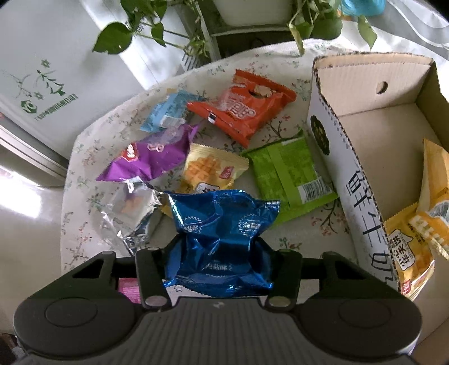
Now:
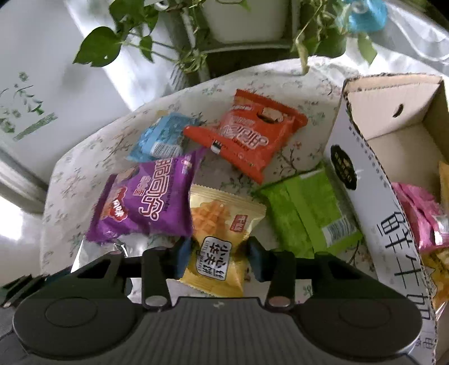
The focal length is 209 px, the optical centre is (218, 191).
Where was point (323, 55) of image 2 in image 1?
[319, 38]
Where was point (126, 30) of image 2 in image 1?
[138, 20]
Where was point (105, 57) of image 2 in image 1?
[119, 46]
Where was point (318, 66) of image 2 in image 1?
[317, 48]
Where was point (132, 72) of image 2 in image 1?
[145, 56]
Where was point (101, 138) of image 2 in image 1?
[118, 114]
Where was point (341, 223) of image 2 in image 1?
[316, 183]
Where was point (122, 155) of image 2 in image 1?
[136, 127]
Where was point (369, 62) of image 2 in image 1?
[370, 45]
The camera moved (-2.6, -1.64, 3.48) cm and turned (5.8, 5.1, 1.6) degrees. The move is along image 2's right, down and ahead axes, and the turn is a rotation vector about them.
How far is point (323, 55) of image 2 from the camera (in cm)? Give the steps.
Match in image 1: (319, 38)
Lens distortion: too large to triangulate
Depth by eye ≈ 22.7 cm
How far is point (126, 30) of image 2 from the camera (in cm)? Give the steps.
Match in image 1: (138, 20)
Lens distortion: too large to triangulate
Depth by eye ≈ 20.9 cm
